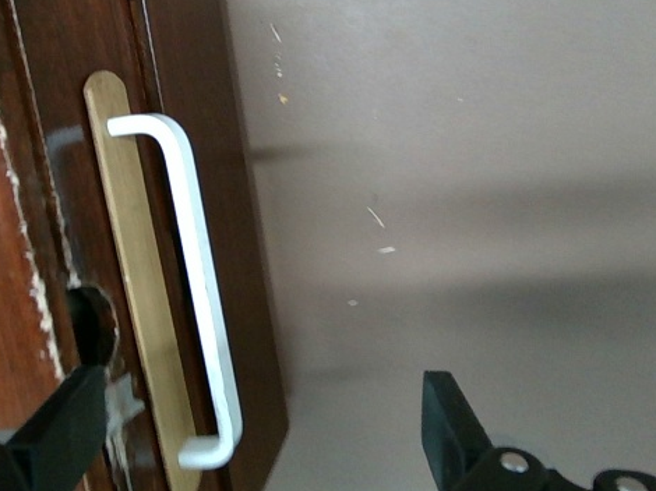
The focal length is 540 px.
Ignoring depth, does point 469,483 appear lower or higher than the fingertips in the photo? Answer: lower
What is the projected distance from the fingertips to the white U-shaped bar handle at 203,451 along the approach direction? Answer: about 0.078 metres
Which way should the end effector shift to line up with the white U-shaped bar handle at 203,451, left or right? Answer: left
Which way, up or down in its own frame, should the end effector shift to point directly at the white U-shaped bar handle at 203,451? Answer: down
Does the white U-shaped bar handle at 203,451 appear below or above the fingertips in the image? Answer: below
